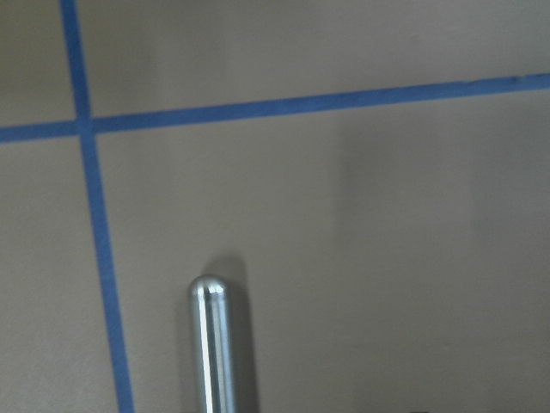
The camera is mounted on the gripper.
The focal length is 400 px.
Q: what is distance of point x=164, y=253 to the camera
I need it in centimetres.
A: 24.6 centimetres
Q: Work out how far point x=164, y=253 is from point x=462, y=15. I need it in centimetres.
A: 23.2 centimetres
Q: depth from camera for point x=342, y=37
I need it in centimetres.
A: 24.1 centimetres
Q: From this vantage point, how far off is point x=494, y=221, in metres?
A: 0.249 metres
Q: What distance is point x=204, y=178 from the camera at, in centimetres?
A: 24.4 centimetres
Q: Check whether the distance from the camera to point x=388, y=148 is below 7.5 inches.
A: No
